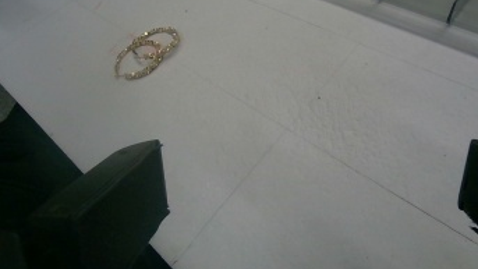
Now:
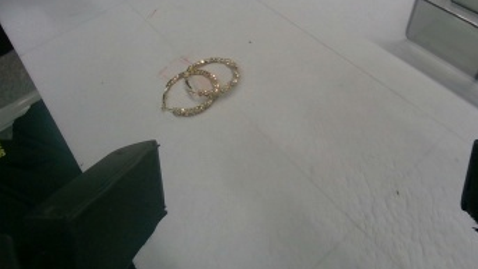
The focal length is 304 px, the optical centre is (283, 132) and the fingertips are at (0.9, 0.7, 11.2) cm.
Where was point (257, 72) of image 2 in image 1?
[194, 32]
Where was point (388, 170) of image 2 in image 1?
[310, 83]
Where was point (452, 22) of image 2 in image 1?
out of view
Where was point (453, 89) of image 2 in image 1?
[361, 12]
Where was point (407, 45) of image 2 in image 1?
out of view
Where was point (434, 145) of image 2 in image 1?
[347, 57]
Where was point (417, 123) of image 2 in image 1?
[332, 43]
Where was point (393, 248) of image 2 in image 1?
[318, 140]
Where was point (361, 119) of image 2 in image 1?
[285, 50]
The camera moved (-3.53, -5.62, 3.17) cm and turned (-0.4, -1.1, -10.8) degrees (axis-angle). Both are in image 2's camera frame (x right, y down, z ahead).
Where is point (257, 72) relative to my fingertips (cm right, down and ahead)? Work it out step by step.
Match in image 1: (194, 32)
Lens distortion: small
Without the rotation = (194, 32) rotated by (0.4, 1.1, 10.8) degrees = (220, 16)
Shift in y = 16 - 72 = -56 px
Pixels from centre = 16 - 132 = -116 px
Depth = (focal length × move down - pixels from centre × move ahead) / shift = (304 × (-5.62) - (-116) × 3.17) / (-56) = (-1708.48 - (-367.72)) / (-56) = -1340.76 / (-56) = 23.9 cm
Right of the camera = (x - centre x) × depth / focal length = (257 - 283) × 23.9 / 304 = -2.0 cm
Down from the camera = (y - centre y) × depth / focal length = (72 - 132) × 23.9 / 304 = -4.7 cm
Offset = (right, down, depth) - fingertips = (-2.0, -4.7, 23.9) - (0.9, 0.7, 11.2) = (-2.9, -5.4, 12.7) cm
Between the fingers? no
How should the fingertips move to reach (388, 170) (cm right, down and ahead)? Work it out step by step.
Match in image 1: (310, 83)
Lens distortion: small
Without the rotation = (310, 83) rotated by (0.4, 1.1, 10.8) degrees = (325, 87)
Shift in y = 87 - 170 = -83 px
Pixels from centre = 87 - 132 = -45 px
Depth = (focal length × move down - pixels from centre × move ahead) / shift = (304 × (-5.62) - (-45) × 3.17) / (-83) = (-1708.48 - (-142.65)) / (-83) = -1565.83 / (-83) = 18.9 cm
Right of the camera = (x - centre x) × depth / focal length = (388 - 283) × 18.9 / 304 = 6.5 cm
Down from the camera = (y - centre y) × depth / focal length = (170 - 132) × 18.9 / 304 = 2.4 cm
Offset = (right, down, depth) - fingertips = (6.5, 2.4, 18.9) - (0.9, 0.7, 11.2) = (5.6, 1.7, 7.7) cm
Between the fingers? no
